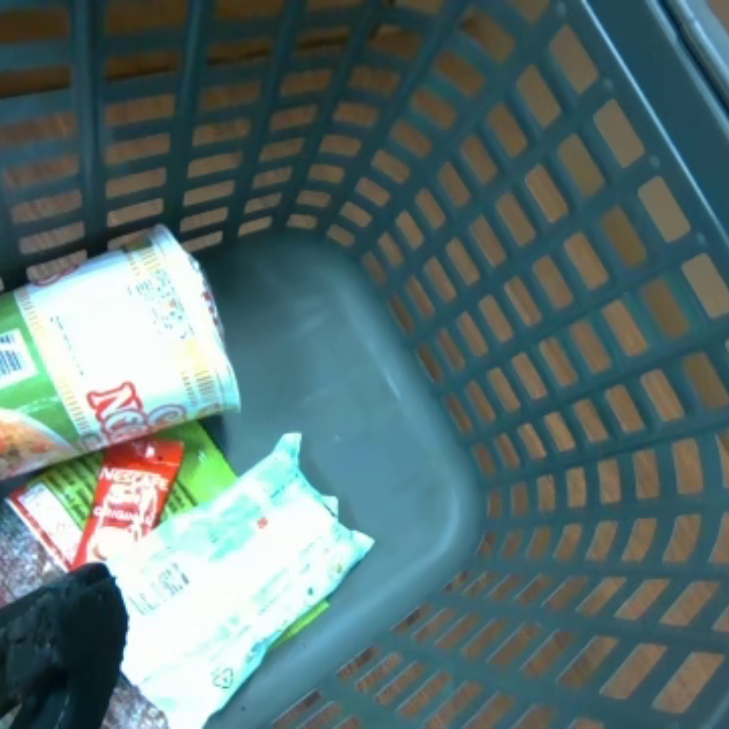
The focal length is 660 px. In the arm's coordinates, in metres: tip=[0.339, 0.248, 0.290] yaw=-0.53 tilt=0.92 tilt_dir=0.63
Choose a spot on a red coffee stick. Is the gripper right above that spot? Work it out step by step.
Red coffee stick: at (142, 462)
Spot straight below the gripper: (207, 606)
Gap right in the picture ≈ -0.034 m
Gap up in the picture ≈ 0.064 m
Picture right, in the arm's axes = (cos(yaw), sin(yaw)) = (cos(-0.53), sin(-0.53)) = (0.863, -0.506)
Picture up, in the arm's axes = (-sin(yaw), cos(yaw)) = (0.506, 0.863)
Move = gap right × picture right + gap up × picture up = -0.034 × (0.863, -0.506) + 0.064 × (0.506, 0.863) = (0.003, 0.072) m
New position = tip + move = (0.339, 0.248) + (0.003, 0.072) = (0.342, 0.320) m
Distance to move = √(0.003² + 0.072²) = 0.072 m
Lined up (within 0.02 m)? 0.072 ≥ 0.02, so no
